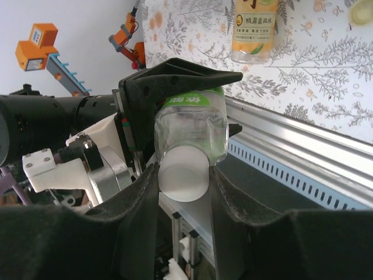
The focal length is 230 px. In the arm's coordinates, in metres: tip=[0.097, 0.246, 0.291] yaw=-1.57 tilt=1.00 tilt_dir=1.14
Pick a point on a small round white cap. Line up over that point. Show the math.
Small round white cap: at (182, 180)
Going straight down, the gripper lands at: (213, 156)
Error right in the picture ≈ 0.012 m, ignoring height (the point only appears left of the landing spot because of the viewpoint)
Error up in the picture ≈ 0.002 m
Picture right, in the arm's axes = (cos(yaw), sin(yaw)) = (cos(-1.57), sin(-1.57)) = (0.001, -1.000)
Picture up, in the arm's axes = (-sin(yaw), cos(yaw)) = (1.000, 0.001)
Move = error right * picture right + error up * picture up = 0.012 * (0.001, -1.000) + 0.002 * (1.000, 0.001) = (0.002, -0.012) m
Goal = tip + move = (0.097, 0.246) + (0.002, -0.012) = (0.099, 0.234) m
Distance to move = sqrt(0.002^2 + (-0.012)^2) = 0.012 m
Lined up before moving (within 0.02 m)? 0.012 < 0.02, so yes
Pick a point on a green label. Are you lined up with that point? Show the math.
Green label: at (187, 100)
Going straight down, the gripper lands at: (213, 156)
Error right in the picture ≈ -0.045 m
Error up in the picture ≈ 0.026 m
Picture right, in the arm's axes = (cos(yaw), sin(yaw)) = (cos(-1.57), sin(-1.57)) = (0.001, -1.000)
Picture up, in the arm's axes = (-sin(yaw), cos(yaw)) = (1.000, 0.001)
Move = error right * picture right + error up * picture up = -0.045 * (0.001, -1.000) + 0.026 * (1.000, 0.001) = (0.026, 0.045) m
Goal = tip + move = (0.097, 0.246) + (0.026, 0.045) = (0.123, 0.291) m
Distance to move = sqrt(0.026^2 + 0.045^2) = 0.052 m
Lined up (within 0.02 m)? 0.052 >= 0.02, so no
